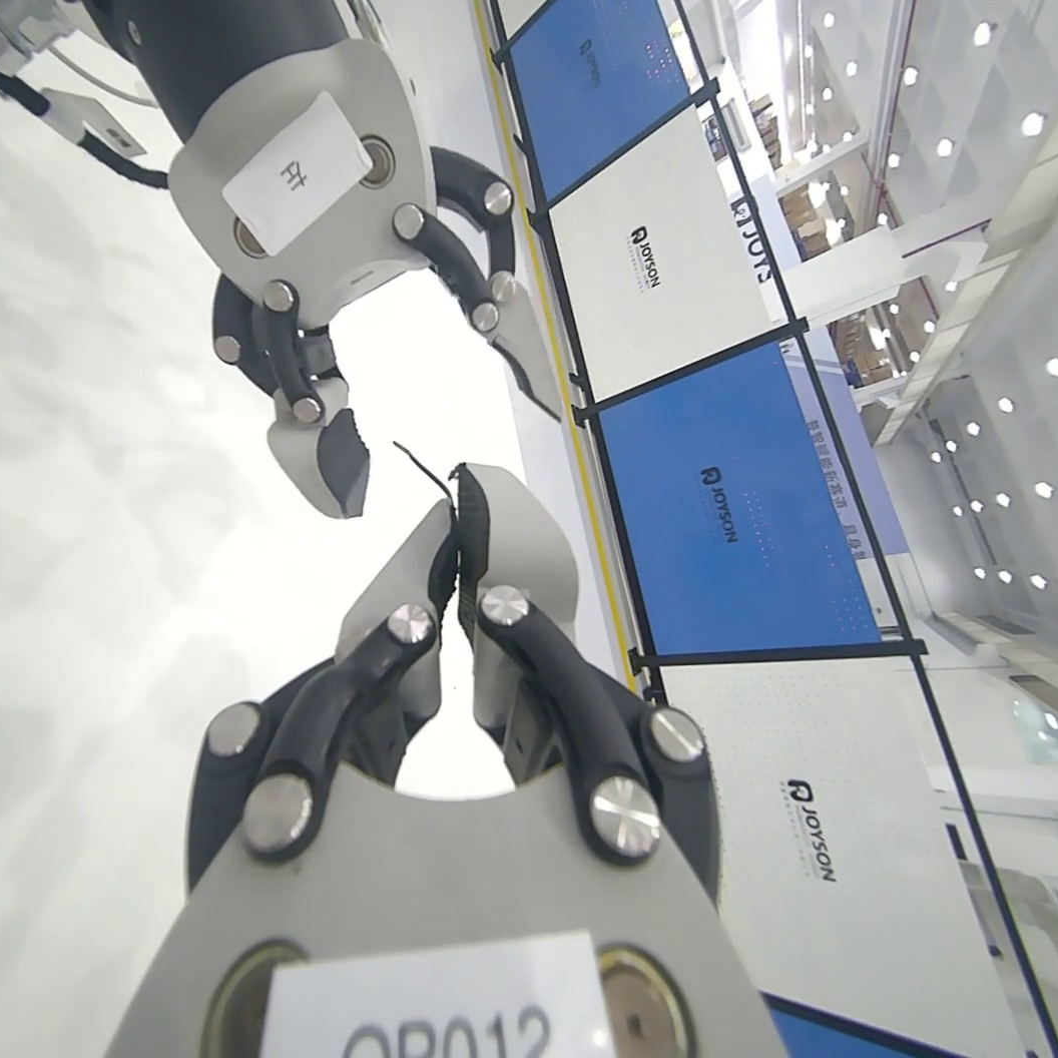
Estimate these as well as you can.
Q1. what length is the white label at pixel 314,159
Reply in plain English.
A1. Around 39 mm, longest side.

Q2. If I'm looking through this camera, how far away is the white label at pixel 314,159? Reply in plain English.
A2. That's 120 mm.

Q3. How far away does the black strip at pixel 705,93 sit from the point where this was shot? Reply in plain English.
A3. 2218 mm.

